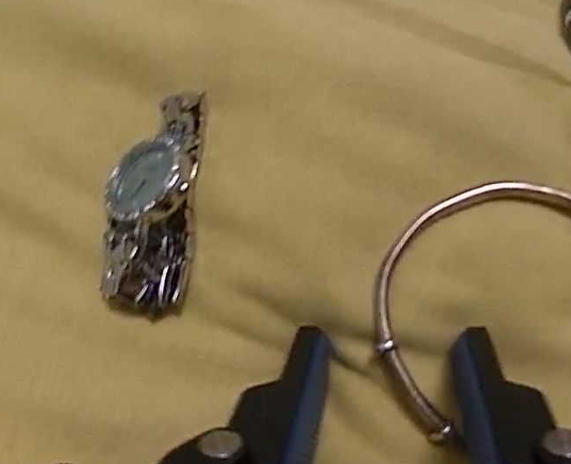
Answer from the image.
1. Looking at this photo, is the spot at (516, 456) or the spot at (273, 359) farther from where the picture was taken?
the spot at (273, 359)
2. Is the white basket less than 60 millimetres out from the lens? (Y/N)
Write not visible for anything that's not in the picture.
not visible
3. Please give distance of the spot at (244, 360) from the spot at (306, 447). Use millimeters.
approx. 27 millimetres
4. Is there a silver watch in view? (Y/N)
Y
